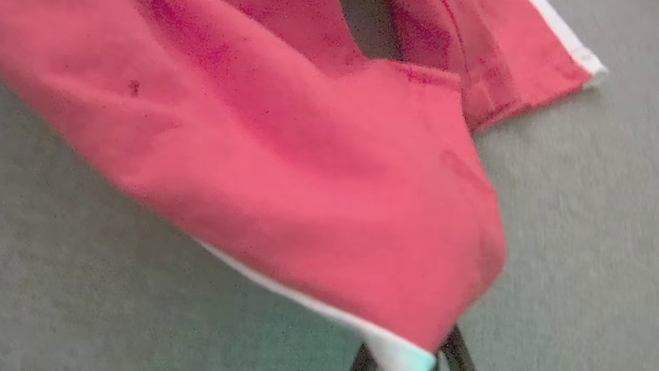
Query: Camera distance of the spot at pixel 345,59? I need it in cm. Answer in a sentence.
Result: The camera depth at the spot at pixel 345,59 is 20.0 centimetres.
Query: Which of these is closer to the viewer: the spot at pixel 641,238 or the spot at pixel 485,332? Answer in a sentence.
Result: Of the spot at pixel 485,332 and the spot at pixel 641,238, the one nearer the lens is the spot at pixel 485,332.
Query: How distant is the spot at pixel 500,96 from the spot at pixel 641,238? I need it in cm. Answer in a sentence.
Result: The actual distance between the spot at pixel 641,238 and the spot at pixel 500,96 is close to 10.6 centimetres.
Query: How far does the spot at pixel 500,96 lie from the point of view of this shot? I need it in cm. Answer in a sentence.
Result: The distance from the camera to the spot at pixel 500,96 is 22.4 centimetres.
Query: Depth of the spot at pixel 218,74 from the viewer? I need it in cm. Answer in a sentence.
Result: The range from the camera to the spot at pixel 218,74 is 15.1 centimetres.
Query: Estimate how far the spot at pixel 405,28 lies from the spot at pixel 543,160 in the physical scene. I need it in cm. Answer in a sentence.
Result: The segment joining the spot at pixel 543,160 and the spot at pixel 405,28 has a length of 9.0 centimetres.
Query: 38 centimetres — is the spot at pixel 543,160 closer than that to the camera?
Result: yes
